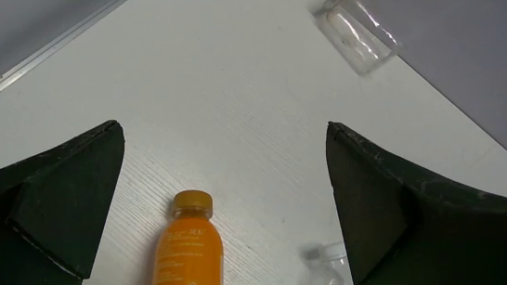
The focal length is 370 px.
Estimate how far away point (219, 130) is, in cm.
43.7
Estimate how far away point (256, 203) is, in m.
0.41
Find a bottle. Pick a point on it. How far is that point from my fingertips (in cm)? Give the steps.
Where the fingertips would meet: at (223, 129), depth ≈ 14.9 cm
Bottle: at (188, 256), depth ≈ 30.9 cm
Ahead = object depth - fingertip depth = 30.9 - 14.9 = 16.0 cm
Right of the fingertips ≈ -3.5 cm
Down from the fingertips ≈ 12.6 cm
Total distance = √(ahead² + right² + down²) = √(16.0² + (-3.5)² + 12.6²) = 20.7 cm
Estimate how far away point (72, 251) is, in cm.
10.4
